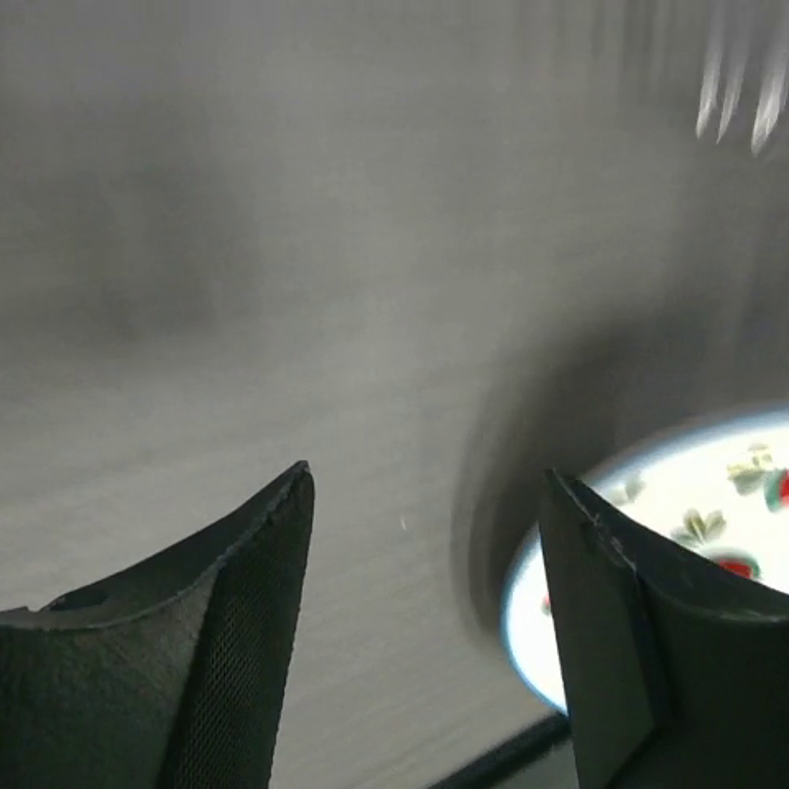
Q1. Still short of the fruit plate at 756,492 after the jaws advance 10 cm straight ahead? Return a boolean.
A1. False

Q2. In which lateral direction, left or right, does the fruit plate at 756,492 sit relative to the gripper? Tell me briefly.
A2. Confirmed: right.

